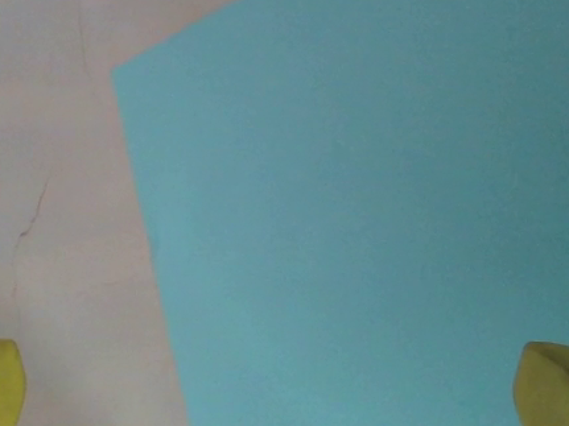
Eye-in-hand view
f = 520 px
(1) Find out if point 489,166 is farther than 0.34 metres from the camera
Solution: No
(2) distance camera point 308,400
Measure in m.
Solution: 0.188 metres
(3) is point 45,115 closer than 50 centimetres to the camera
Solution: Yes
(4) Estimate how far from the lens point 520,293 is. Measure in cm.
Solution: 13.9 centimetres
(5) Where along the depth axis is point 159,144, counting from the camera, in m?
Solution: 0.211 metres
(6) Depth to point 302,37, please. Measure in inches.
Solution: 6.4 inches
